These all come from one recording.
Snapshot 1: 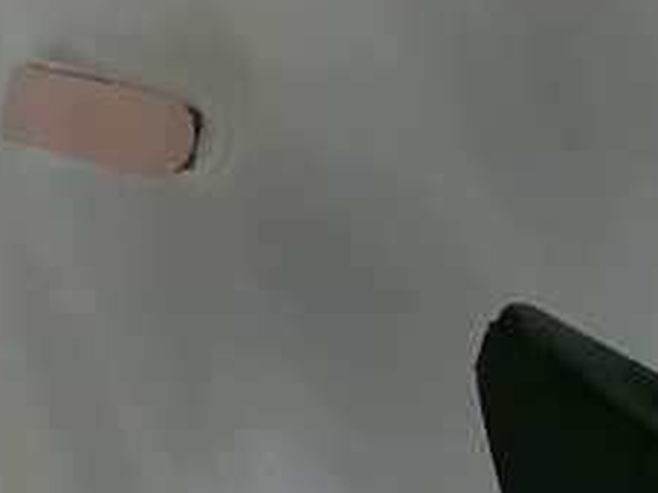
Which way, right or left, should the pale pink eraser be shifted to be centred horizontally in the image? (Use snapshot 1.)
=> Right.
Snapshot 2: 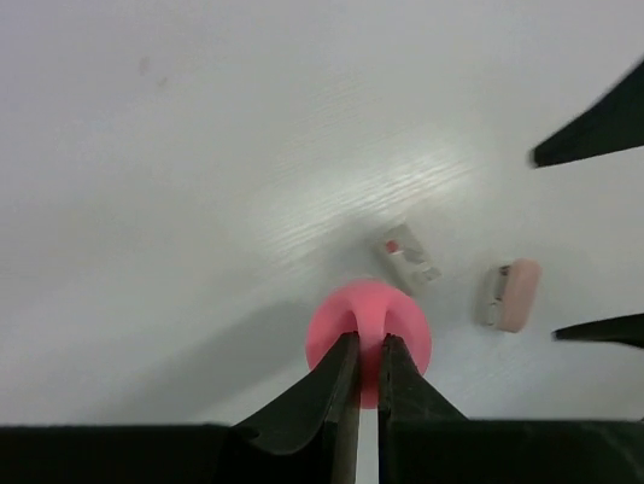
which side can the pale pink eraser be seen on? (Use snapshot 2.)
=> Right.
